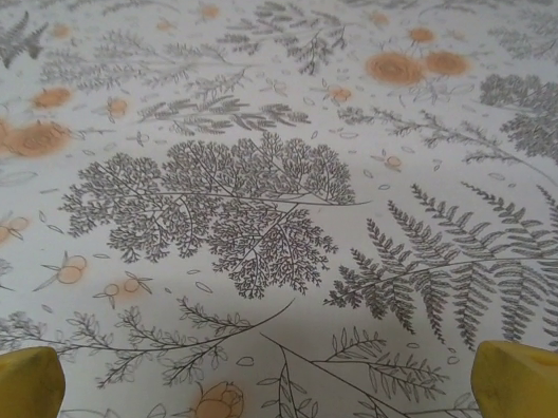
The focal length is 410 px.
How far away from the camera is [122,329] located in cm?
17.6

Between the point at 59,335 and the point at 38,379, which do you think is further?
the point at 59,335

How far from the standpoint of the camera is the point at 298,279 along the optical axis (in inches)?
7.70

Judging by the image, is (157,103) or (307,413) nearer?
(307,413)

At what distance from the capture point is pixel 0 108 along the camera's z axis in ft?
0.836

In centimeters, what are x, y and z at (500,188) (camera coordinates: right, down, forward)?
(12.5, -1.2, 23.7)

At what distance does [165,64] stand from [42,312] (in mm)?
189

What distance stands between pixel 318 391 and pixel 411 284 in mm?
68

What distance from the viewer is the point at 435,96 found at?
285 mm

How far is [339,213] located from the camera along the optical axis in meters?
0.220

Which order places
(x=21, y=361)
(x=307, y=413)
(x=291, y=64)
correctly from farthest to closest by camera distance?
(x=291, y=64) > (x=307, y=413) > (x=21, y=361)

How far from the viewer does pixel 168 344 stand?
0.173 m

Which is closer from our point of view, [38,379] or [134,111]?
[38,379]

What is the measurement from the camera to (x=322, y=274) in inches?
7.79

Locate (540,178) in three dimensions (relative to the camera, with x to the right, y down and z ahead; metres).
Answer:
(0.152, -0.018, 0.244)

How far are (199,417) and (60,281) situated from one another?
9.0 centimetres

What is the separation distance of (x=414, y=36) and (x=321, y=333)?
0.851ft

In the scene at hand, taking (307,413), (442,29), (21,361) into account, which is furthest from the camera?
(442,29)

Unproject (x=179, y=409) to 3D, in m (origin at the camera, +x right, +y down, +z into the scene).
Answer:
(-0.039, 0.078, 0.159)

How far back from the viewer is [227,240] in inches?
8.12

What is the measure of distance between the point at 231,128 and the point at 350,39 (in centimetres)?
13.6

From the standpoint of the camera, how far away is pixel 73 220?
0.681 feet

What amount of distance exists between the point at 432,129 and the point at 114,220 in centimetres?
19.8
